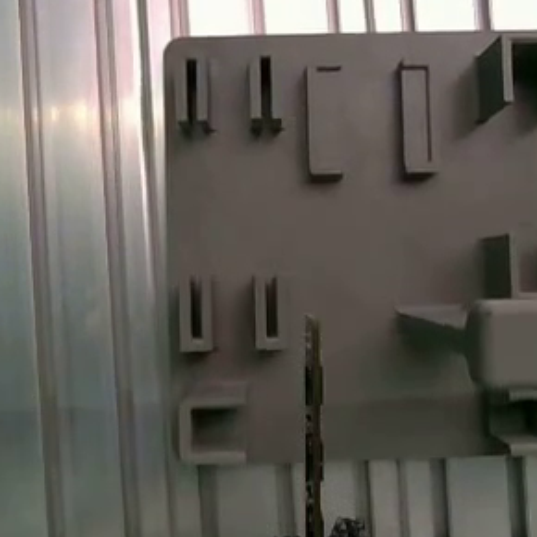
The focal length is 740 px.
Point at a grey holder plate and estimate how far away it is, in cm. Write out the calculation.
Position in the image: (374, 182)
Edges: (371, 36), (383, 458)
Size in the image = √((383 - 371)² + (458 - 36)²) = 422 px
Actual size ≈ 21.4 cm
Distance from the camera = focal length · actual size / size in the image = 740 · 21.4 / 422 = 37.5 cm
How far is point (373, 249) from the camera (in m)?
0.371
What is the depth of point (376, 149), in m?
0.372
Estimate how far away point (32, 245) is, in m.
0.378
